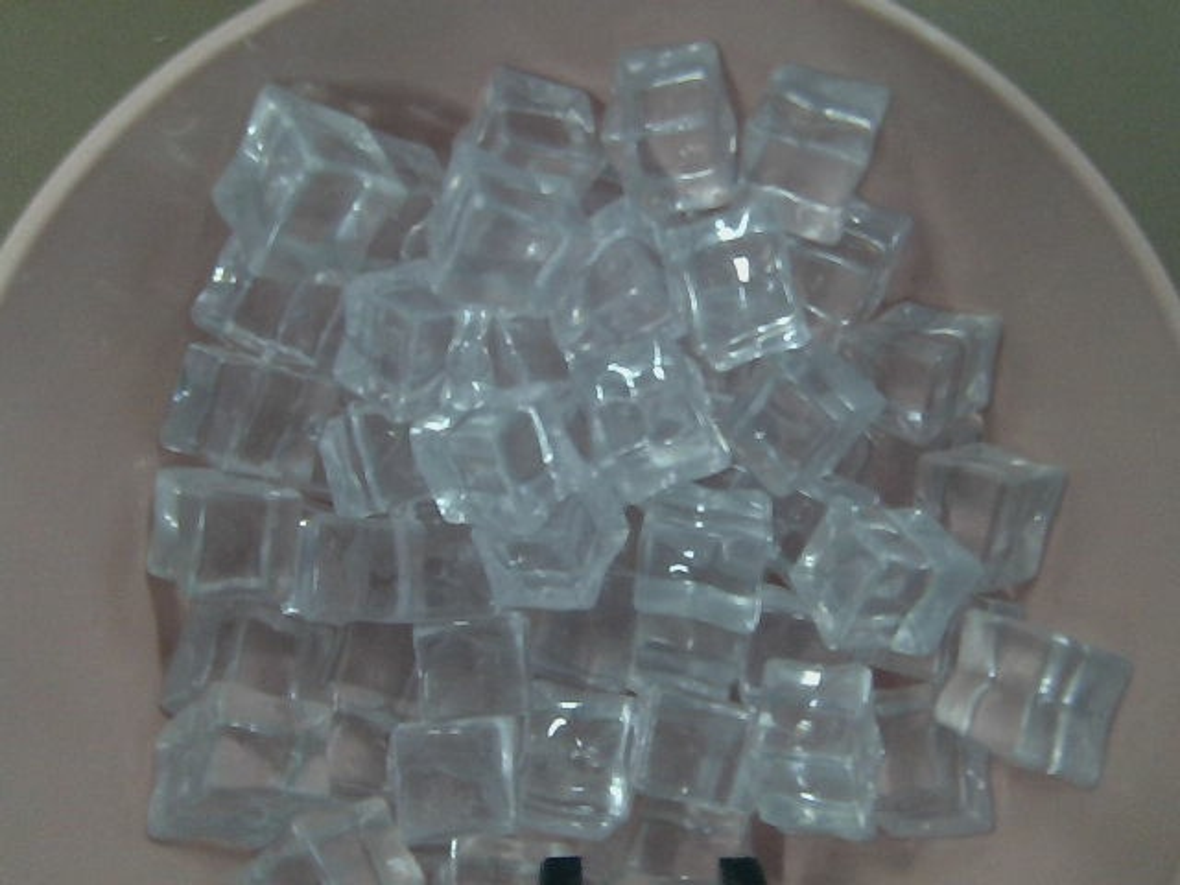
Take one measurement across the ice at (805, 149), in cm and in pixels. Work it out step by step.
Physical size ≈ 2.3 cm
Edges: (745, 130), (865, 169)
Size in pixels = √((865 − 745)² + (169 − 130)²) = 126 px
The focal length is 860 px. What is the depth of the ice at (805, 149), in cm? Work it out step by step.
Depth = focal length × physical size / size in pixels = 860 × 2.3 / 126 = 15.7 cm
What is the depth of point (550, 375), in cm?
16.0
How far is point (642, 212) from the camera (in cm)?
15.8
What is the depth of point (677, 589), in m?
0.166
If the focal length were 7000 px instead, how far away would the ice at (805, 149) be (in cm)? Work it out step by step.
Depth = focal length × physical size / size in pixels = 7000 × 2.3 / 126 = 127.8 cm
